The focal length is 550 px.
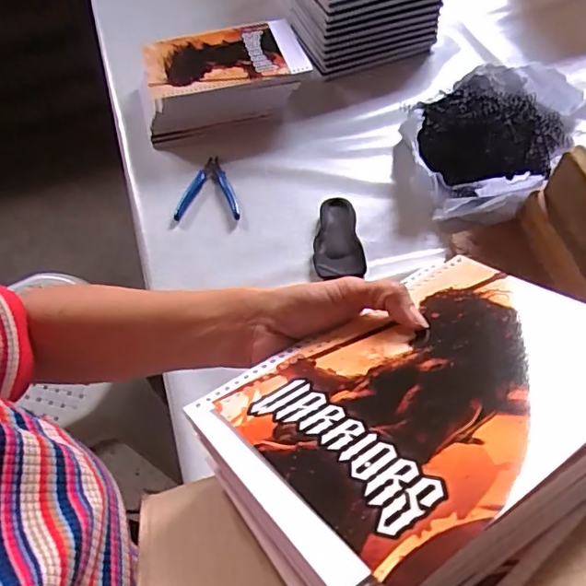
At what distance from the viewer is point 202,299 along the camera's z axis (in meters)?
0.362

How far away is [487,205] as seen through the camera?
661mm

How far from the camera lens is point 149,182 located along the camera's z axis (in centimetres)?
74.8

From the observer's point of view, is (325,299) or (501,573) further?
(325,299)

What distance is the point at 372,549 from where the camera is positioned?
0.208 meters

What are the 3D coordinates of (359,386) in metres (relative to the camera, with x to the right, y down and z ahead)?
(0.036, 0.050, 0.292)

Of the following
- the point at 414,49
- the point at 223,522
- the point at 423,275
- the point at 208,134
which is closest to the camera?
the point at 223,522

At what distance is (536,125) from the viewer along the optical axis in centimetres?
72.6

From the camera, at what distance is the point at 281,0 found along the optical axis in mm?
947

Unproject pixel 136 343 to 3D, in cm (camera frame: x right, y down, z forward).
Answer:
(-10.6, 3.4, 37.2)

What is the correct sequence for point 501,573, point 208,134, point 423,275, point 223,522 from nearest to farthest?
point 501,573 → point 223,522 → point 423,275 → point 208,134

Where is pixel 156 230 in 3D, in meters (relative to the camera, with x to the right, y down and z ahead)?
(-0.177, -0.080, 0.708)

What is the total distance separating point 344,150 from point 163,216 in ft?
0.885

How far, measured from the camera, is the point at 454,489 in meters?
0.225

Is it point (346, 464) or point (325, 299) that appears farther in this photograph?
point (325, 299)

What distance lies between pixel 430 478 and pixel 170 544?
0.497 ft

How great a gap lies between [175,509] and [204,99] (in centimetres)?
59.3

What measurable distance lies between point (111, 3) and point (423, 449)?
1278mm

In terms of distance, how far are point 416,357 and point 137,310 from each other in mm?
188

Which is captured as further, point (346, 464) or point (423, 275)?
point (423, 275)

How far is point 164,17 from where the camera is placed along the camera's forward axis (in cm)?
116.6

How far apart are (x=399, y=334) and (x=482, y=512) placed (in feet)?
0.415

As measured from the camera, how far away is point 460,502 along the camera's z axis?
0.218 meters
